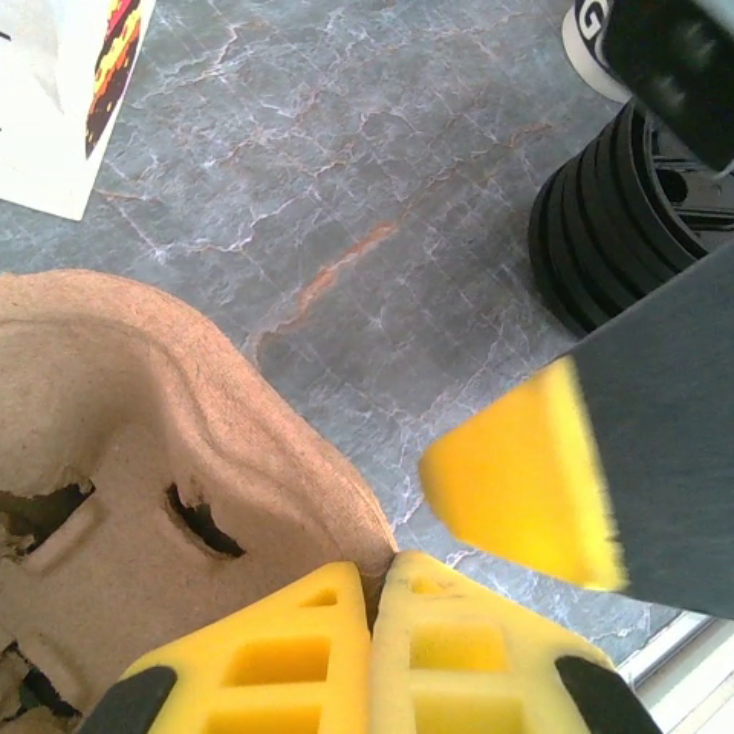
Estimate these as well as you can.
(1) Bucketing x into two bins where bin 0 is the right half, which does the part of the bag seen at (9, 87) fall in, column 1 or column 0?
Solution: column 1
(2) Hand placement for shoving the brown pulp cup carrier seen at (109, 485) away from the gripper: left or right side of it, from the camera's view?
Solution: right
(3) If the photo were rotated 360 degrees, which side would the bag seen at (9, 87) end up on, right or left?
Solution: left
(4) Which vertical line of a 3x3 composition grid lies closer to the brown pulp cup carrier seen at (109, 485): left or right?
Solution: left
